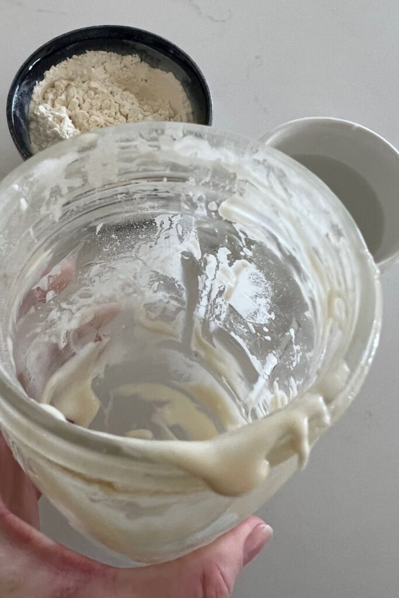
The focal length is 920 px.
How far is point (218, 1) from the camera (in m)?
0.571
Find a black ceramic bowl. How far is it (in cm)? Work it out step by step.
Pixel: (108, 43)
Endpoints: (11, 82), (191, 59)
Size in pixels = √((191 − 11)² + (82 − 59)²) = 181 px
Actual size ≈ 10.2 cm
Distance = focal length × actual size / size in pixels = 920 × 10.2 / 181 = 51.8 cm
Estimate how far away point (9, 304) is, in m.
0.363
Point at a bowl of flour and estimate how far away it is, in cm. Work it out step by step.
Pixel: (103, 86)
Endpoints: (8, 100), (200, 72)
Size in pixels = √((200 − 8)² + (100 − 72)²) = 194 px
Actual size ≈ 11.1 cm
Distance = focal length × actual size / size in pixels = 920 × 11.1 / 194 = 52.6 cm
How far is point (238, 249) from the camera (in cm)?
39.5
